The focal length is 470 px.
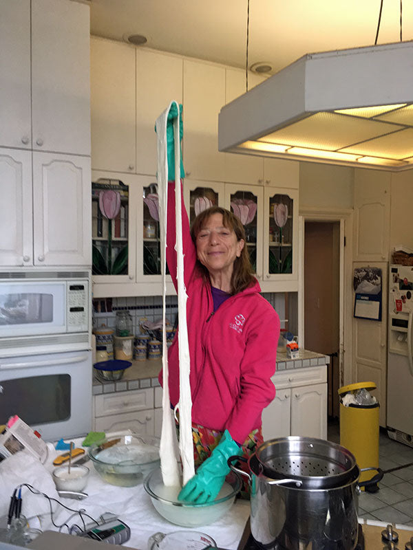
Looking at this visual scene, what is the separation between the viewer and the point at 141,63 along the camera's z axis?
304cm

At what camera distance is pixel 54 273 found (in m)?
2.46

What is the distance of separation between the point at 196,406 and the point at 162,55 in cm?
250

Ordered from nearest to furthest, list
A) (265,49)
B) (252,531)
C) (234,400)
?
(252,531), (234,400), (265,49)

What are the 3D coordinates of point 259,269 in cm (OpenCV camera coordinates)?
(39, -4, 344)

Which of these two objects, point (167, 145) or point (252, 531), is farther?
point (167, 145)

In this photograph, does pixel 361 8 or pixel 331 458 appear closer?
pixel 331 458

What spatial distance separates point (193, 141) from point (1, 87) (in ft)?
4.17

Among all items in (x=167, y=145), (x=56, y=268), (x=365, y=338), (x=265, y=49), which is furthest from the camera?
(x=365, y=338)

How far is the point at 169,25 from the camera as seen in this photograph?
2762 mm

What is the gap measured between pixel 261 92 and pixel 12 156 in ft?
4.77

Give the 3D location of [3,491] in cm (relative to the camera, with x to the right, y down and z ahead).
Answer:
(-47, 50, 108)

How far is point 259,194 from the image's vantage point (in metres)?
3.45

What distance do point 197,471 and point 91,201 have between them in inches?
71.0

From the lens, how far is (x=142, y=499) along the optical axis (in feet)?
3.86

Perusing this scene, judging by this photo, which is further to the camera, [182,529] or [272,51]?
[272,51]

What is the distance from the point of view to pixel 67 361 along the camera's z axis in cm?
248

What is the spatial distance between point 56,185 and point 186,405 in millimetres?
1743

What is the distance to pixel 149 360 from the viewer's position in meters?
3.27

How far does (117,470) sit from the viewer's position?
1.23 m

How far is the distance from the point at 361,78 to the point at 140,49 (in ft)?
7.23

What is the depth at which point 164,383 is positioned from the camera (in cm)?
113

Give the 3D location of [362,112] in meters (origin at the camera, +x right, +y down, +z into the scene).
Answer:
(0.43, -0.45, 1.30)
